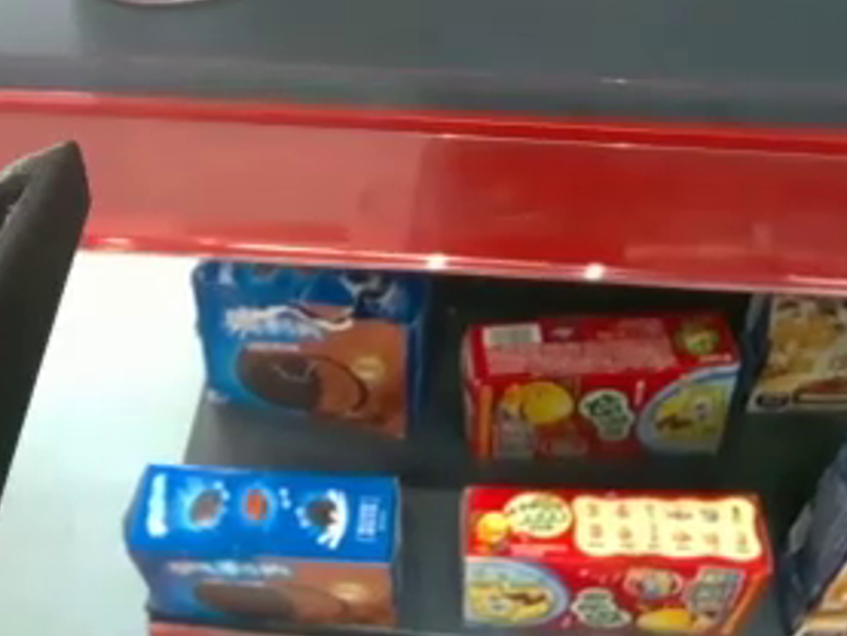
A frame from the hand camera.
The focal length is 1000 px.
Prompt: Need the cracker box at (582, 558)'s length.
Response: around 14.7 cm

